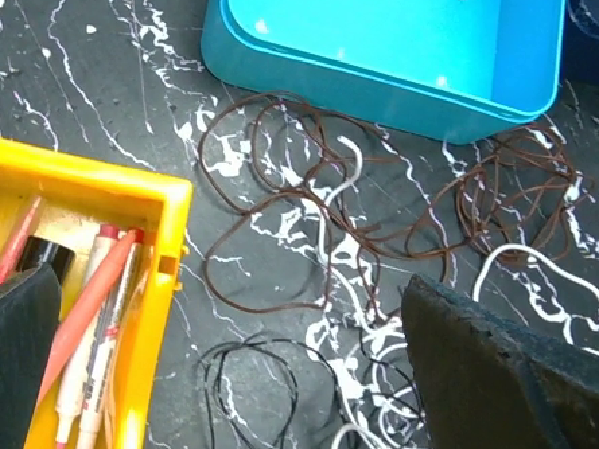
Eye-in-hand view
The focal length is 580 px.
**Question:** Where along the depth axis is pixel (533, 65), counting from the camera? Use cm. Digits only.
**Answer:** 33.8

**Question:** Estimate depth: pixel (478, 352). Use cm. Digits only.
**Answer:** 10.7

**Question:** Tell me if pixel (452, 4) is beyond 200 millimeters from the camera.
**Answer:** yes

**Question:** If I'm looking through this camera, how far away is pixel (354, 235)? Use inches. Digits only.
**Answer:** 13.3

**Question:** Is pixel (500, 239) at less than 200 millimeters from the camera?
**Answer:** no

